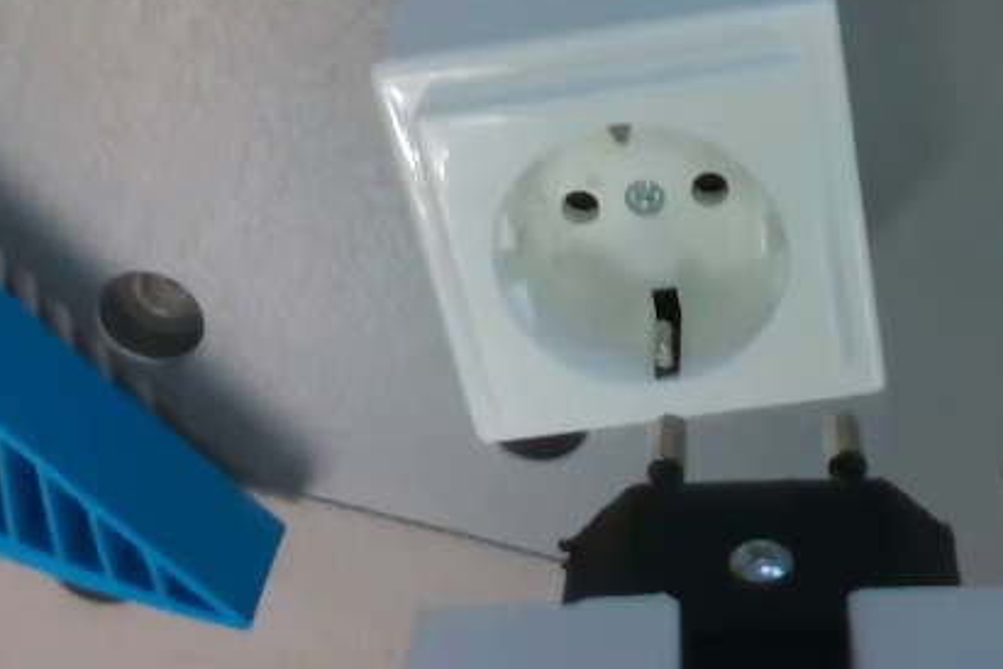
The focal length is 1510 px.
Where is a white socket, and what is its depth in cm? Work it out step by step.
Position in the image: (616, 96)
Edges: (411, 201), (854, 141)
Apparent size = √((854 - 411)² + (201 - 141)²) = 447 px
Real size ≈ 5.8 cm
Distance = focal length × real size / apparent size = 1510 × 5.8 / 447 = 19.6 cm
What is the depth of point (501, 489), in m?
0.278
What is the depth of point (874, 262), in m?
0.255
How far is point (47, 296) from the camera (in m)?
0.258
